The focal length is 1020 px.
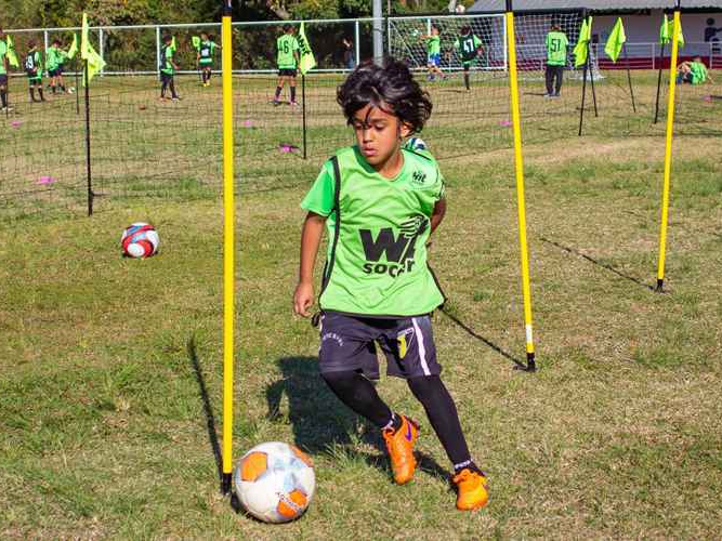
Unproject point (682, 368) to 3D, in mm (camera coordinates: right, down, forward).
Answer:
(1986, 605, 6317)

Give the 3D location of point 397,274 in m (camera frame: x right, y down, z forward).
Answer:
(0.16, 0.02, 4.50)

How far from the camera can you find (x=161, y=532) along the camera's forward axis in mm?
4302

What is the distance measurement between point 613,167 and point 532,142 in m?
3.71

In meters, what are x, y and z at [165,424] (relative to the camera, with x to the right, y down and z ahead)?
(-1.06, 0.84, 5.49)

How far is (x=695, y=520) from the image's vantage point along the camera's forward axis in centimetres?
437

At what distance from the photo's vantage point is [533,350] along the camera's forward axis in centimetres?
627

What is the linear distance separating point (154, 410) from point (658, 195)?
829 centimetres

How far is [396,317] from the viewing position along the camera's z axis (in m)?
4.44

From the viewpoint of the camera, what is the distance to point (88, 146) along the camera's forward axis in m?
12.2

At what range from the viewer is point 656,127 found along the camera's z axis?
1968cm

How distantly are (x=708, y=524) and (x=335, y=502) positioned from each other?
1.61m

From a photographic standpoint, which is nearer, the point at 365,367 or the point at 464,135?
the point at 365,367

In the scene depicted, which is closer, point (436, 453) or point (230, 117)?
point (230, 117)

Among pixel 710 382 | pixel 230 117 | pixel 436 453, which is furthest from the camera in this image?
pixel 710 382

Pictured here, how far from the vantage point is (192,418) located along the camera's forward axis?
18.3ft

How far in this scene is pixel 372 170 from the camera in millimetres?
4388

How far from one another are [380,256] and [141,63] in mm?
31645

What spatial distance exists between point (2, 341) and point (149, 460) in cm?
246

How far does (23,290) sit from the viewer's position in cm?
834

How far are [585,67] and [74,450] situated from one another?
17844 mm

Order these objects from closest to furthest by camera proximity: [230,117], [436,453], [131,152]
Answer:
[230,117] → [436,453] → [131,152]

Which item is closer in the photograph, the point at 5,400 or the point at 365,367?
the point at 365,367
